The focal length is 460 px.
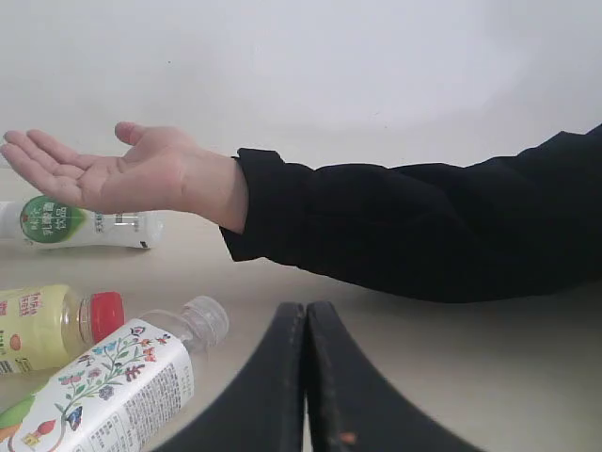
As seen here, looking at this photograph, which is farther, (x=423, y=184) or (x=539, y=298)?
(x=539, y=298)

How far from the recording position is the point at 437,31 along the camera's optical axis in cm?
58.8

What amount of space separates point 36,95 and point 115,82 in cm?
11.9

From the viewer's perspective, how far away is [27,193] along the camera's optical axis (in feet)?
2.08

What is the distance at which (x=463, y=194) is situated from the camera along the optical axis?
1.081ft

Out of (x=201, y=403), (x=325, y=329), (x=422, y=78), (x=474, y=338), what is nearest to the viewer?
(x=325, y=329)

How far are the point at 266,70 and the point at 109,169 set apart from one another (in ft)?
1.15

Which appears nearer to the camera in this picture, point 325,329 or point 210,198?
point 325,329

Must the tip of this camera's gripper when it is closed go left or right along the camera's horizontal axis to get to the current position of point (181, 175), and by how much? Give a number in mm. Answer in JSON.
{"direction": "left", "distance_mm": 79}

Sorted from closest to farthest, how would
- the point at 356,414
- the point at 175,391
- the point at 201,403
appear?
the point at 356,414, the point at 175,391, the point at 201,403

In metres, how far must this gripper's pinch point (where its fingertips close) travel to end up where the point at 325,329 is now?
0.02

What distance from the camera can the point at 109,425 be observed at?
0.806 ft

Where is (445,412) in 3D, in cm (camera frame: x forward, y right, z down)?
(33.6, 10.5, 14.7)

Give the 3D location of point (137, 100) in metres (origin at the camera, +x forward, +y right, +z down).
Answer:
(0.657, -0.228, -0.153)

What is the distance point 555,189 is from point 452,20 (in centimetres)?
33.9

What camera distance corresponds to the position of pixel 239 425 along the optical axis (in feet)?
0.22

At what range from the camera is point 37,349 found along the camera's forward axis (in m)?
0.31

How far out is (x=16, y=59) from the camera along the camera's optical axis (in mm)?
637

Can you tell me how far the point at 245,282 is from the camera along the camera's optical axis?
46.8 centimetres

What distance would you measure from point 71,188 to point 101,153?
1.390ft

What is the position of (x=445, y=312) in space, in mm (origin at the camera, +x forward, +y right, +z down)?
(430, 135, 95)

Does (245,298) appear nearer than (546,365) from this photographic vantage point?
No

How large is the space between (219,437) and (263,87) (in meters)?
0.61

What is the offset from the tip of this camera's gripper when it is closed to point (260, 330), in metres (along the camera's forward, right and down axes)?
(0.287, -0.036, 0.072)

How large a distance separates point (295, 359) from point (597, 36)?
2.170 ft

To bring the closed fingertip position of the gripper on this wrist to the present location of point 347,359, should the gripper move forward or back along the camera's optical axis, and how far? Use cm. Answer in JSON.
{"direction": "back", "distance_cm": 3.2}

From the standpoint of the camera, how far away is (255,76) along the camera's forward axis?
63.0cm
